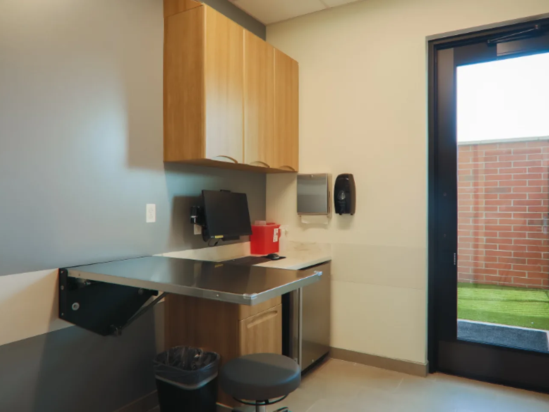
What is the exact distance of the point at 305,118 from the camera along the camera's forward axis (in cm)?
338

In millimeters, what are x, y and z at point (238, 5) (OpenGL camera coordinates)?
(-295, 1658, -3172)

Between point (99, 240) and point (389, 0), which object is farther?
point (389, 0)

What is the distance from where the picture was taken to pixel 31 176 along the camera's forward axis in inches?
74.2

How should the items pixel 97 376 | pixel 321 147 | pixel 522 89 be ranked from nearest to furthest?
1. pixel 97 376
2. pixel 522 89
3. pixel 321 147

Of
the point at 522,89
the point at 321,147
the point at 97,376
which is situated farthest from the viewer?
the point at 321,147

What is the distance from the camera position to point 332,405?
245cm

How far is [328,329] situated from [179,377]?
58.1 inches

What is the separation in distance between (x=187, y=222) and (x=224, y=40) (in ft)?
4.16

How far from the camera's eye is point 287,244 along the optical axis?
3456 mm

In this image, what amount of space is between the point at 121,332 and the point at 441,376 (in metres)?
2.30

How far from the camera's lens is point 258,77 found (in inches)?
114

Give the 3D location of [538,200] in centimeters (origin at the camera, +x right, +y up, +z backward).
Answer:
(186, 4, -258)

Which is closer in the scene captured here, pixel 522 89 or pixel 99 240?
pixel 99 240

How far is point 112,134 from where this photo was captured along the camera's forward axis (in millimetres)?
2236

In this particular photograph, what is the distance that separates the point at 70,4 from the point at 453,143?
2613mm

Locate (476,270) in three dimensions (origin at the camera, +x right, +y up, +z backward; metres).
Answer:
(1.53, -0.49, -2.79)

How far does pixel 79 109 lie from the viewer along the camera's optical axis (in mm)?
2082

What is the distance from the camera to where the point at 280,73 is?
3.15m

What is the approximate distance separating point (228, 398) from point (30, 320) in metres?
1.15

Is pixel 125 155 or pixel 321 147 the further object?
pixel 321 147

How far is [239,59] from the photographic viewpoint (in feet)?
8.80

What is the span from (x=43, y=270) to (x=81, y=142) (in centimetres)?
67
